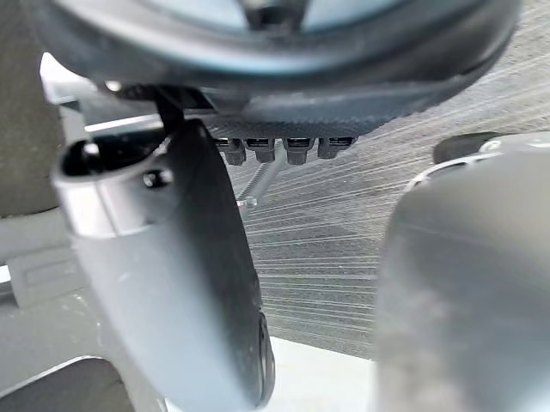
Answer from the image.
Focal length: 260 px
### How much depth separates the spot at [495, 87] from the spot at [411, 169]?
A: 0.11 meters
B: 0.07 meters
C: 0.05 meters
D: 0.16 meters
A

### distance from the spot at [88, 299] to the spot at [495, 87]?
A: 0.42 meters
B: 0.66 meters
B

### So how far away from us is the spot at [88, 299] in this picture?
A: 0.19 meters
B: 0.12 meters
A

